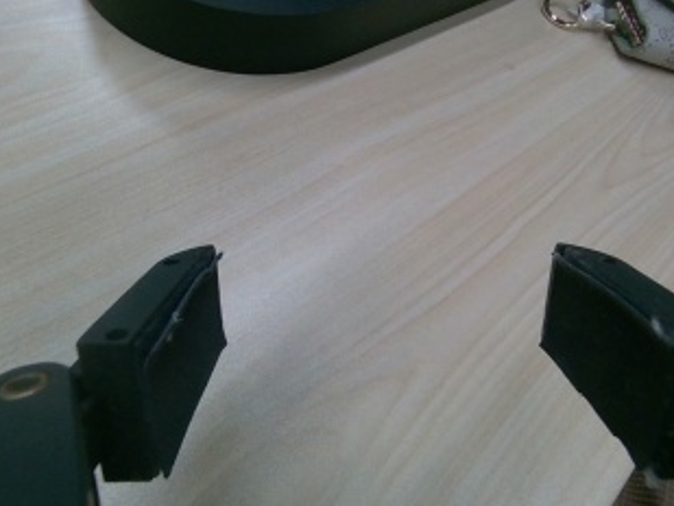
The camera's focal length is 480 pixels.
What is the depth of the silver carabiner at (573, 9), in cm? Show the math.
Physical size: about 3.7 cm
Edges: (542, 9), (605, 9)
Apparent size = 605 - 542 = 63 px
Depth = focal length * physical size / apparent size = 480 * 3.7 / 63 = 28.2 cm
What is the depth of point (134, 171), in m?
0.167
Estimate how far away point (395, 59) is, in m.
0.232
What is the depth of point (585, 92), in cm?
25.6
